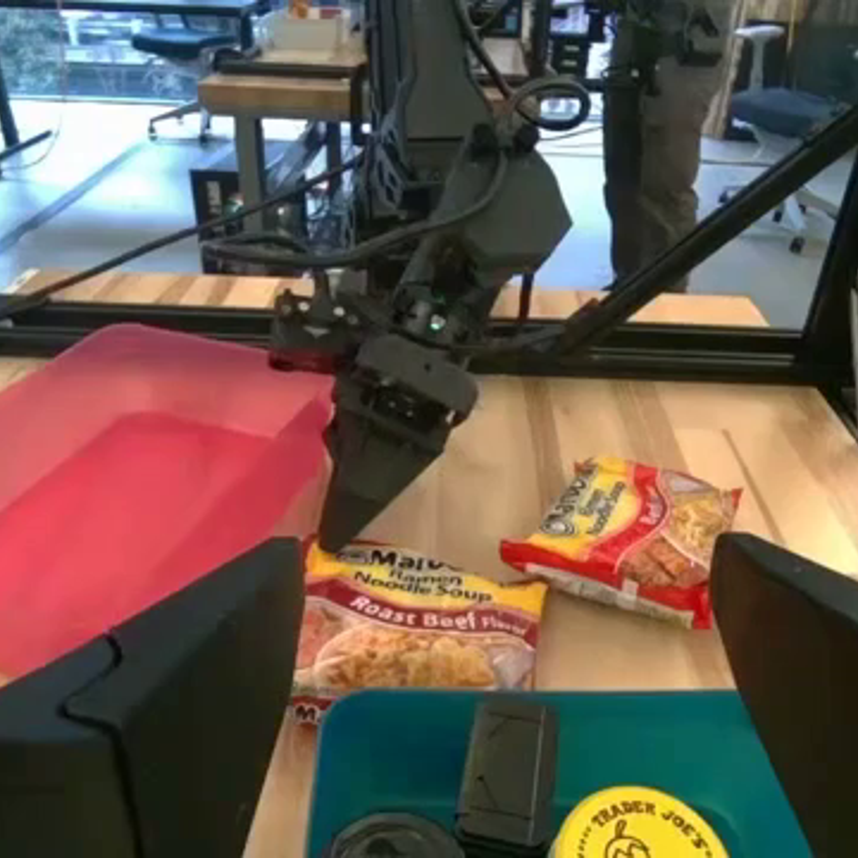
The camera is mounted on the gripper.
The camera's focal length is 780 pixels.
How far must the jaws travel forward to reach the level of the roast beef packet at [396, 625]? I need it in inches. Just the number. 8.2
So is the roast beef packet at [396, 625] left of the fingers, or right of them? left
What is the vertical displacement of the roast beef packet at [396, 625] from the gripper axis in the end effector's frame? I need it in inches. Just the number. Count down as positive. +5.8
